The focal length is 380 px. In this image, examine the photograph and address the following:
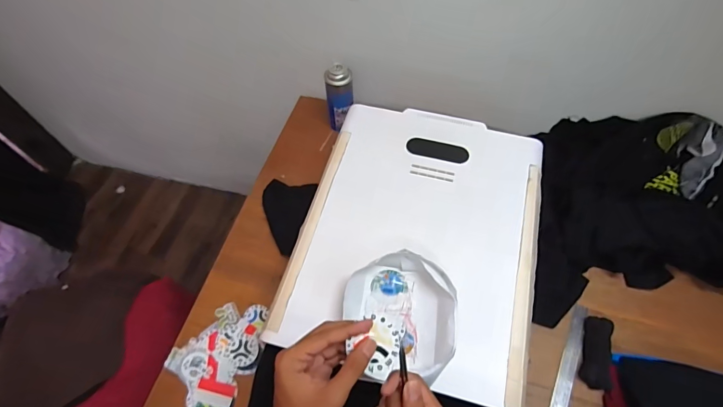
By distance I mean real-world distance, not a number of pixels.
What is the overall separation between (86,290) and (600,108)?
1846 millimetres

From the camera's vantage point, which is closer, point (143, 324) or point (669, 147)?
point (669, 147)

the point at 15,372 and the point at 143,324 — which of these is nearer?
the point at 143,324

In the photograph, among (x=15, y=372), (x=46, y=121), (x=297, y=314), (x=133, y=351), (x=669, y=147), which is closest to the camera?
(x=297, y=314)

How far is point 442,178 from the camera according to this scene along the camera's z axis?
2.316ft

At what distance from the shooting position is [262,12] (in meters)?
1.845

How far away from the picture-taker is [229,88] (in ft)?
6.100

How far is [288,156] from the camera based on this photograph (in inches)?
37.61

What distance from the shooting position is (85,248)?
172.1 cm

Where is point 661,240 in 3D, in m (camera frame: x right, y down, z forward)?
(0.571, 0.070, 0.697)

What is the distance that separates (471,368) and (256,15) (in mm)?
1841

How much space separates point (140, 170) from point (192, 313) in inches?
53.12

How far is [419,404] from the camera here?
36.6cm

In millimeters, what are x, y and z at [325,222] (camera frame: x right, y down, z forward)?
(-64, 34, 667)

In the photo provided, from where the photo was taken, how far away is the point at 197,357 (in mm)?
700

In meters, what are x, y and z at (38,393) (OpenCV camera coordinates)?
(-1.180, 0.695, 1.396)

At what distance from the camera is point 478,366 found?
551 mm

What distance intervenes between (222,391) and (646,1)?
43.79 inches

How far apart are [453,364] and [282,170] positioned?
0.597 metres

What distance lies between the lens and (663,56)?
779 millimetres

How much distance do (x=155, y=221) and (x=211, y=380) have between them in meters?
1.297

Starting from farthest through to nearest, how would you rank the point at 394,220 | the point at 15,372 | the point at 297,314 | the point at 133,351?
the point at 15,372
the point at 133,351
the point at 394,220
the point at 297,314

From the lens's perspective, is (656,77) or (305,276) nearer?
(305,276)
